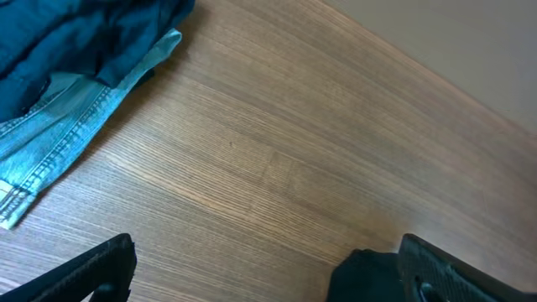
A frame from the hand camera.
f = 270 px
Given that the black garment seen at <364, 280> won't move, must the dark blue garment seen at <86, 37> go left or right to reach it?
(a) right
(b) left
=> a
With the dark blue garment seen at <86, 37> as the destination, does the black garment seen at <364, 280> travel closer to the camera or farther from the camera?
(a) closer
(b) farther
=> a
